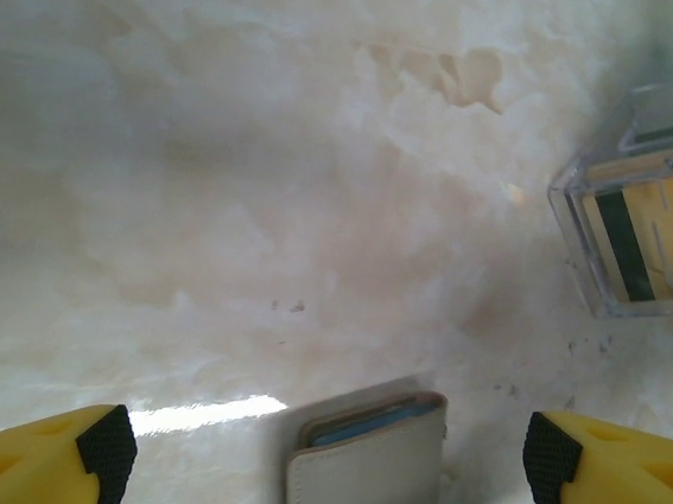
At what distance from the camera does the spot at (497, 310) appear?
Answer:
Roughly 0.243 metres from the viewpoint.
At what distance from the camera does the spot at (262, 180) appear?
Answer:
Roughly 0.162 metres from the viewpoint.
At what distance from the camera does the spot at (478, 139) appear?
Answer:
Roughly 0.217 metres from the viewpoint.
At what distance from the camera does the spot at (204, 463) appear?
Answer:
Roughly 0.165 metres from the viewpoint.
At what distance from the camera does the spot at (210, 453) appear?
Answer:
Roughly 0.166 metres from the viewpoint.
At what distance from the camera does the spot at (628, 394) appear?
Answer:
Roughly 0.339 metres from the viewpoint.
